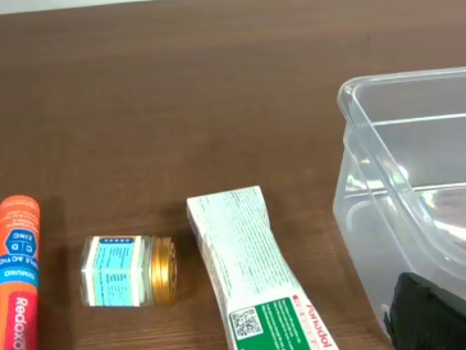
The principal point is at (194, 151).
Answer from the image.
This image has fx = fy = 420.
In cm, what are the coordinates of the orange tube in a camera-aligned frame (x right, y down, z forward) whose origin is the gripper's fingertip point?
(-9.1, 6.1, 11.9)
